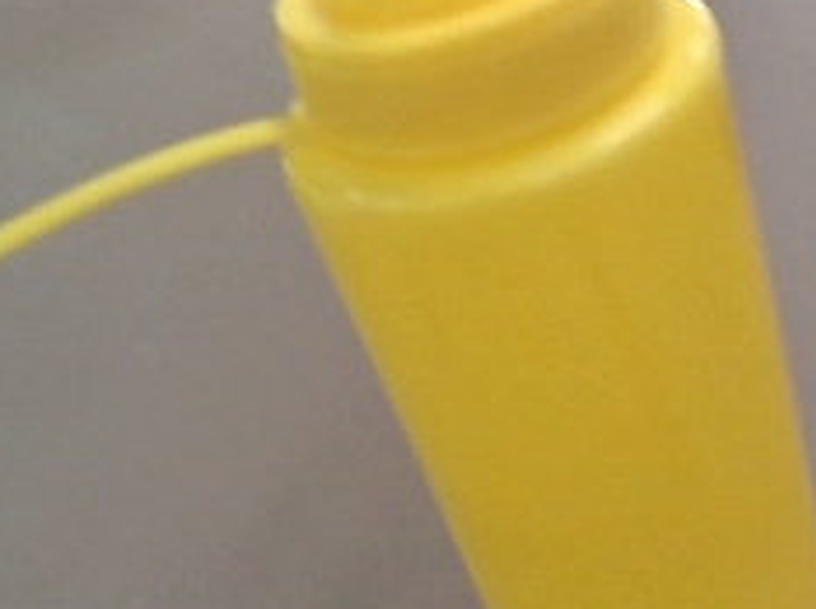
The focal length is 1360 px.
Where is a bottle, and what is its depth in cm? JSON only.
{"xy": [513, 148], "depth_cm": 12.2}
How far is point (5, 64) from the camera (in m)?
0.572
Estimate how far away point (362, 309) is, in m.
0.141
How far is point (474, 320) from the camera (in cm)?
13.2
